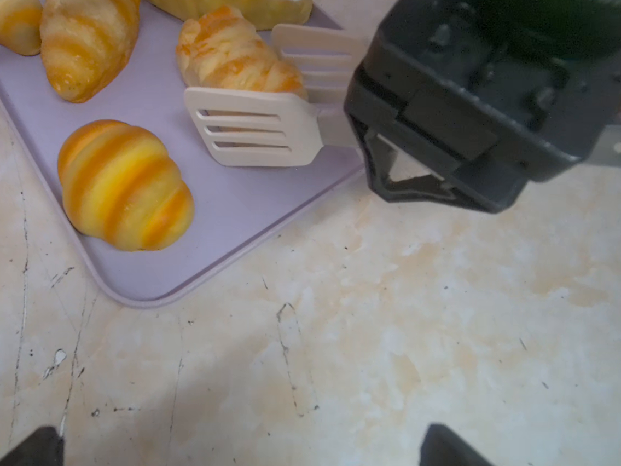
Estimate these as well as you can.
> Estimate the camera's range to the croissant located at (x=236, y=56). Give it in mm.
I'd estimate 221 mm.
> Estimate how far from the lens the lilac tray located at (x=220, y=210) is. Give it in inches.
Estimated at 9.3 in.
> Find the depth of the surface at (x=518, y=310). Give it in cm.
25.4 cm.
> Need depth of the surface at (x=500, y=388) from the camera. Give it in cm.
22.7 cm.
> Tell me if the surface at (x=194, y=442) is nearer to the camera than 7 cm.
no
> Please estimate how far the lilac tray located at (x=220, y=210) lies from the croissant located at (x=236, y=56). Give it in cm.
Roughly 8.9 cm.
